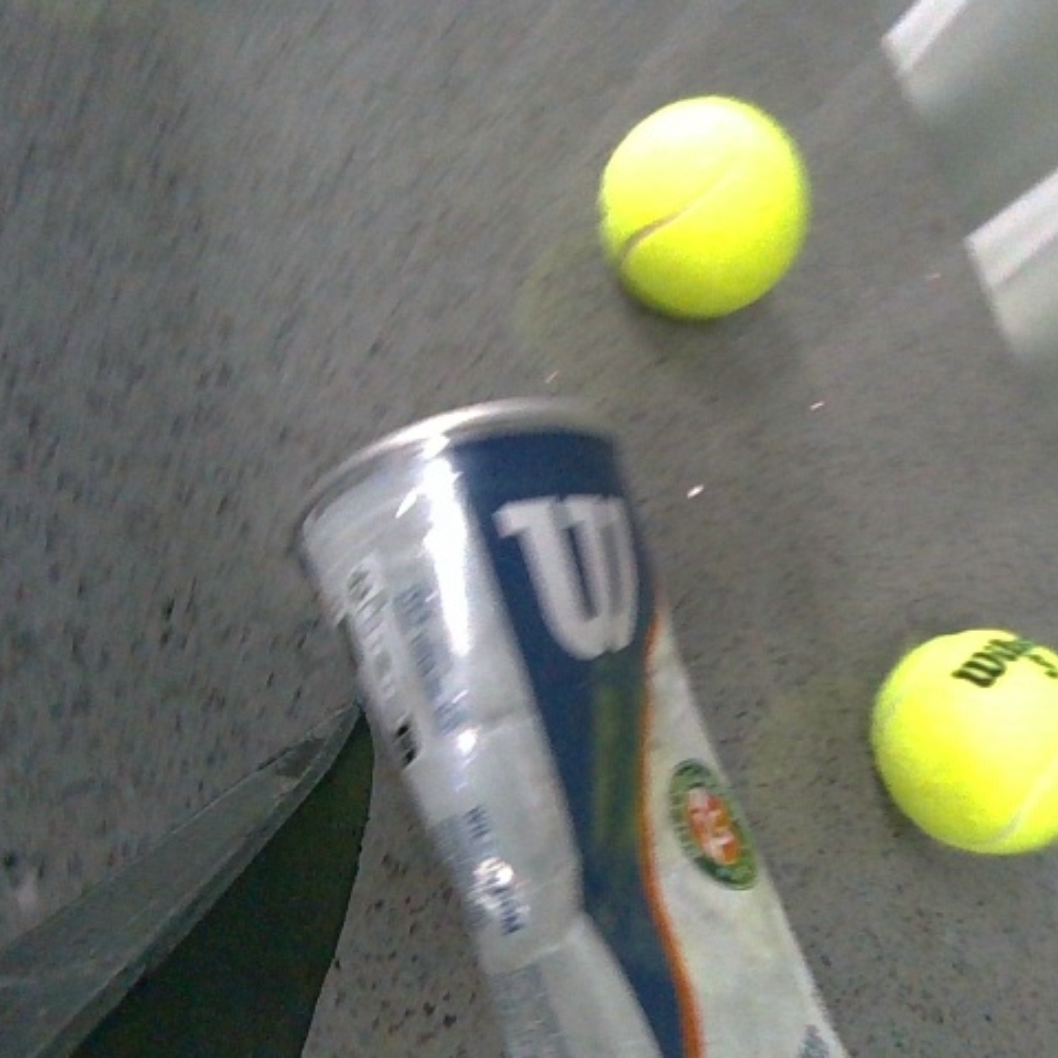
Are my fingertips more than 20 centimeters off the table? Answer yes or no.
no
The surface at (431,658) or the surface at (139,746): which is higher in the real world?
The surface at (431,658) is higher.
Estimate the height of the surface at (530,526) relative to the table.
Its height is 7.9 centimeters.
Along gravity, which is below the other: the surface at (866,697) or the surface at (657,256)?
It's the surface at (866,697).
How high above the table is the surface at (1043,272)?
It's 3.2 centimeters up.
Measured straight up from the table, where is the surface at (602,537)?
It's 7.7 centimeters up.
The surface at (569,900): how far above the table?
Its height is 6.8 centimeters.
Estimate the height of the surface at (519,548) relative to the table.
Its height is 7.9 centimeters.
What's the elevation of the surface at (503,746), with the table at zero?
It's 7.0 centimeters up.
